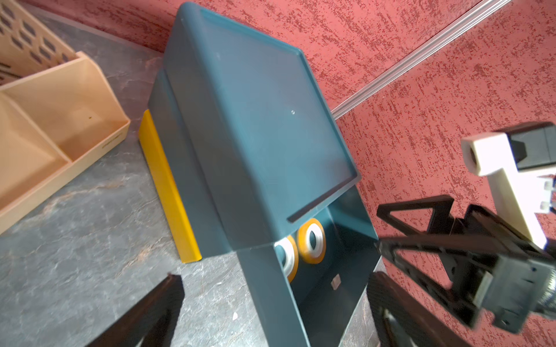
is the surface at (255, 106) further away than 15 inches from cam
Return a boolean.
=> False
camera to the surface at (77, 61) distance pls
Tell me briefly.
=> I'd estimate 8.4 inches.
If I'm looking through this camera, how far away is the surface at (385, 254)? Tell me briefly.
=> Estimated at 7.0 inches.
